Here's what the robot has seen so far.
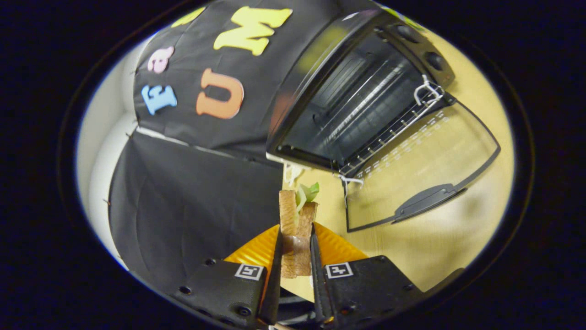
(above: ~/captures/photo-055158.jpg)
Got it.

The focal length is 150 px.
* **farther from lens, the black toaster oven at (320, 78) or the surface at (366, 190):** The surface at (366, 190).
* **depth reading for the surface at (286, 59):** 495 mm.
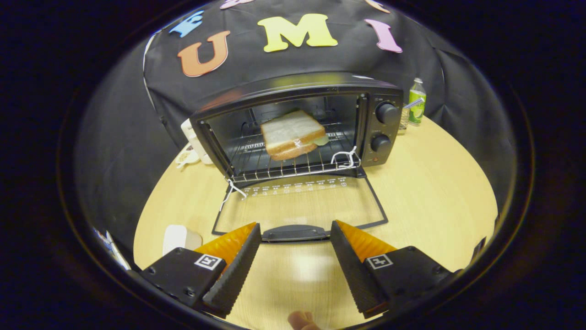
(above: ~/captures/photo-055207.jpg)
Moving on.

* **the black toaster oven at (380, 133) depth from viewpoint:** 212 mm.
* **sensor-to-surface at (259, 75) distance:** 567 mm.
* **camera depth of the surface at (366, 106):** 181 mm.
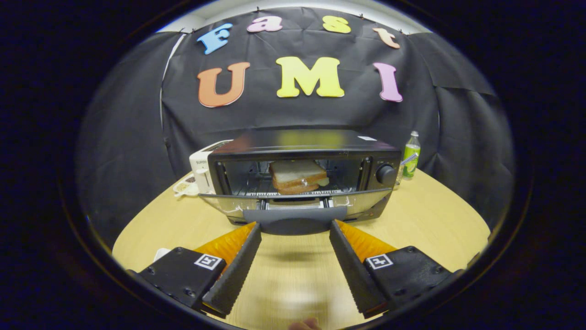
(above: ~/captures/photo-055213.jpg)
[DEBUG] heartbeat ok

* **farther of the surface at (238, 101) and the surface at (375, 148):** The surface at (238, 101).
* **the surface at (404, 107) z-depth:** 699 mm.
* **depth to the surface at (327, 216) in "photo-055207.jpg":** 230 mm.
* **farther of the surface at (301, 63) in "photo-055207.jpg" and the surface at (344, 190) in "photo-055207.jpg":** The surface at (301, 63) in "photo-055207.jpg".
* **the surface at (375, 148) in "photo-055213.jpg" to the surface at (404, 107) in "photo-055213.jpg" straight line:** 868 mm.
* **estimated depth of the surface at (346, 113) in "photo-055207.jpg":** 262 mm.
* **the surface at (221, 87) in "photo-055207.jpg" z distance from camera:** 580 mm.
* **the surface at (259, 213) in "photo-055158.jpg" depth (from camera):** 910 mm.
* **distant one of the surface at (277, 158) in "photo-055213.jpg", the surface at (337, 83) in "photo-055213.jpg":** The surface at (337, 83) in "photo-055213.jpg".
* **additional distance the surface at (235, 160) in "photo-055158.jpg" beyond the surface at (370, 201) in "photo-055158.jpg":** 740 mm.
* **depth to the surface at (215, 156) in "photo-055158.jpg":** 954 mm.
